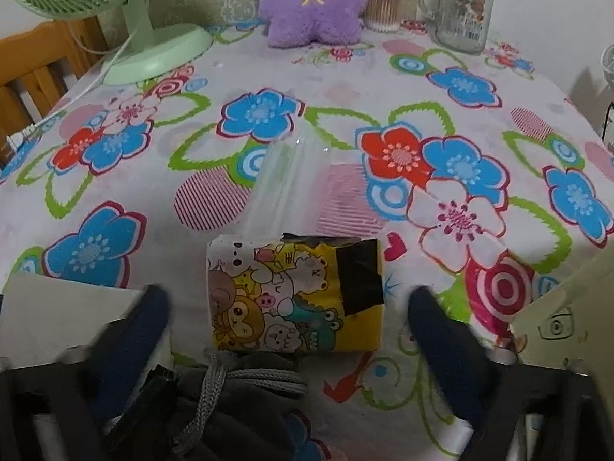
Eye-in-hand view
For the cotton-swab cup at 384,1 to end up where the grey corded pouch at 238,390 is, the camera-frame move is 0.152 meters to the left, 0.347 meters down and 0.257 meters back.
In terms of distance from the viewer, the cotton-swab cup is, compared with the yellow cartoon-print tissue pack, farther.
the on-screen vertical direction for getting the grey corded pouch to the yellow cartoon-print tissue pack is up
